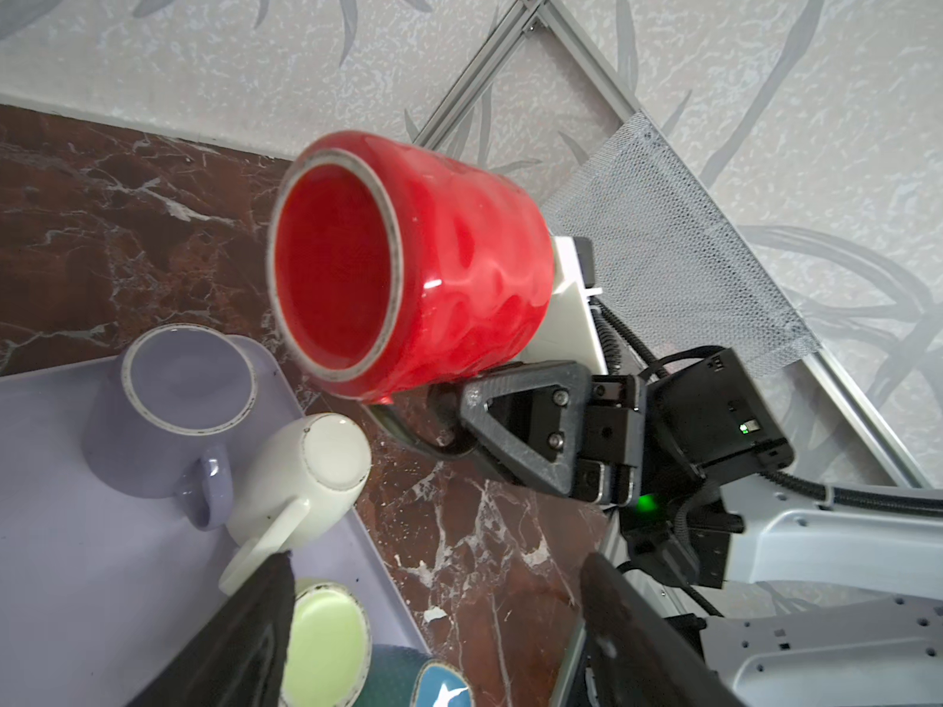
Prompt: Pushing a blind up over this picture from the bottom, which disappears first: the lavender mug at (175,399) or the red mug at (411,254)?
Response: The lavender mug.

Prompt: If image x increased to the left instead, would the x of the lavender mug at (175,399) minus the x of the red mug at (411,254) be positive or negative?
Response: Positive.

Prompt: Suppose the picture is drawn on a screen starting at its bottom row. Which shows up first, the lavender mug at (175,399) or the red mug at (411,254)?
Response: The lavender mug.

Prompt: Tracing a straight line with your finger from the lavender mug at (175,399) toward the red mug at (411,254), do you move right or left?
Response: Right.

